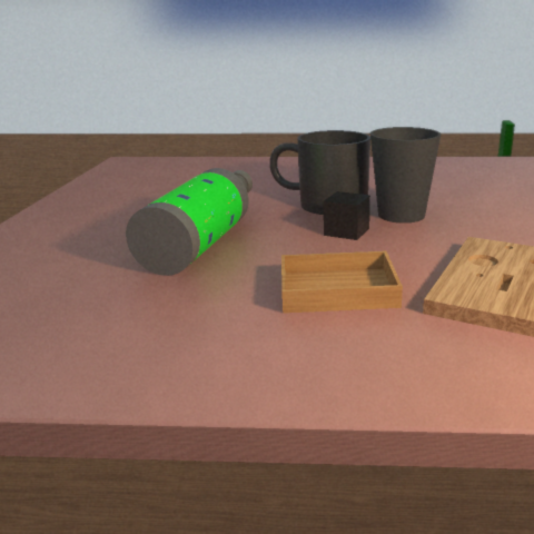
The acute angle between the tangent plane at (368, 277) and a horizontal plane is 0 deg.
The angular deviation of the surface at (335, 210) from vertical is 0 deg.
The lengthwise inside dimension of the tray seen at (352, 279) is 90 mm.
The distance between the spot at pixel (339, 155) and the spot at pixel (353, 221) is 95 mm.
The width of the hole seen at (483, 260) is 26 mm.
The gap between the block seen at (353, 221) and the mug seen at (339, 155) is 29 mm.
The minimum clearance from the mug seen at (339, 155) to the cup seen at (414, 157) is 9 mm.
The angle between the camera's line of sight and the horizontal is 24 deg.
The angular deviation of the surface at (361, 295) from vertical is 0 deg.
